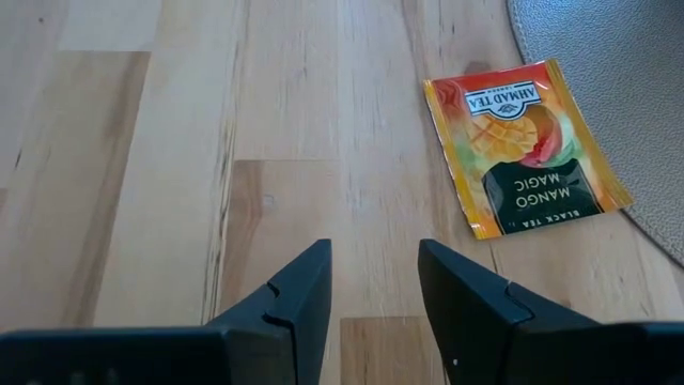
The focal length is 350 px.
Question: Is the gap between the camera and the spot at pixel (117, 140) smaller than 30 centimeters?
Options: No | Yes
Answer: Yes

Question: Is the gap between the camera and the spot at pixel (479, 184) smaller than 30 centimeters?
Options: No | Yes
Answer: Yes

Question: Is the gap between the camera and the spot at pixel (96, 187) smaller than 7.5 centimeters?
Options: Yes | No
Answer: No

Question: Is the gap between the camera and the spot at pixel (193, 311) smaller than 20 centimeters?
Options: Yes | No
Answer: Yes

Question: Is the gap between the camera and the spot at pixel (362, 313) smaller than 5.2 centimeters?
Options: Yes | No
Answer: No

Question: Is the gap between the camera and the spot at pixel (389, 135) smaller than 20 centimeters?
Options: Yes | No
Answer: Yes

